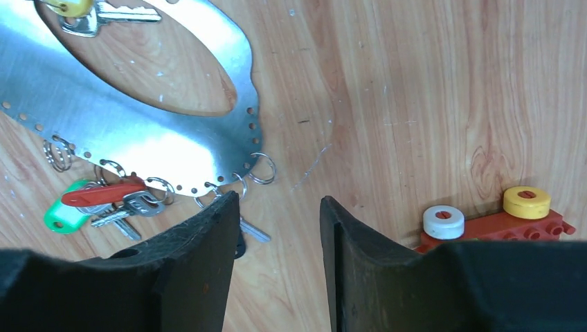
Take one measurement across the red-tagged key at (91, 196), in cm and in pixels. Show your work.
Actual size: about 5.2 cm
Edges: (61, 202), (146, 188)
Size in pixels = sqrt((146 - 61)^2 + (202 - 188)^2) = 86 px
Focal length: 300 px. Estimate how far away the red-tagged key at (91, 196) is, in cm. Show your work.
Distance = focal length * actual size / size in pixels = 300 * 5.2 / 86 = 18.1 cm
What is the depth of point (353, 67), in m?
0.184
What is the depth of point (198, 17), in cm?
16.5
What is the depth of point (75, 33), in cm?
16.2
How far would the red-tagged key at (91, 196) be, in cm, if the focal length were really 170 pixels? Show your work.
Distance = focal length * actual size / size in pixels = 170 * 5.2 / 86 = 10.3 cm
